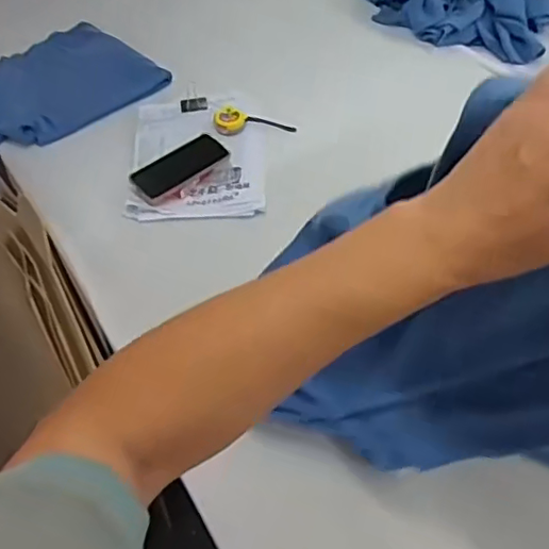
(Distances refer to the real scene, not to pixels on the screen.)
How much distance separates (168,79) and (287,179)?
359mm

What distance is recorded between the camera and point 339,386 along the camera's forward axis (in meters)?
0.655

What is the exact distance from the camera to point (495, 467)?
663mm

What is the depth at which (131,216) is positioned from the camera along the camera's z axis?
0.974 m

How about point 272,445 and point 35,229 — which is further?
point 35,229

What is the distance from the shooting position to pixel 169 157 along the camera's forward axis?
102.1 centimetres

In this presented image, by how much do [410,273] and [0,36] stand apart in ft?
5.501

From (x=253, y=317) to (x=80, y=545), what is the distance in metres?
0.130

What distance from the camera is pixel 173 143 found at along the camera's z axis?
1053 millimetres

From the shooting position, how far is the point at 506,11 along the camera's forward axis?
1.243 m

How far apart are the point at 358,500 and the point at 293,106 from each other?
2.345 feet

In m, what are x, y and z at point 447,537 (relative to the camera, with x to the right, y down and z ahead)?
(0.182, 0.278, 0.654)

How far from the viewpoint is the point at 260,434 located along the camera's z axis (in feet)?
2.216

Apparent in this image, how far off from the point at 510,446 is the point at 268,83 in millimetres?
792

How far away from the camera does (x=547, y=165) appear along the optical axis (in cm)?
29.4

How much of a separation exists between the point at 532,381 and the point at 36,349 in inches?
28.23

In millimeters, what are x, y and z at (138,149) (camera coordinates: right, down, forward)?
(-231, -212, 1039)

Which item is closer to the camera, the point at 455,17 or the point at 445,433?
the point at 445,433

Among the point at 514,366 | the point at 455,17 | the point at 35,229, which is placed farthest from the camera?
the point at 455,17

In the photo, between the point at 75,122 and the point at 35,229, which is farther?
the point at 75,122

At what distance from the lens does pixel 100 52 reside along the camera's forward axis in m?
1.250

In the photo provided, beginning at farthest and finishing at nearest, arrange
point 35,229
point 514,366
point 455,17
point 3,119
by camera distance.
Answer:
1. point 455,17
2. point 3,119
3. point 35,229
4. point 514,366

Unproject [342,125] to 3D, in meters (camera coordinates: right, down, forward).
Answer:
(0.120, -0.268, 1.104)
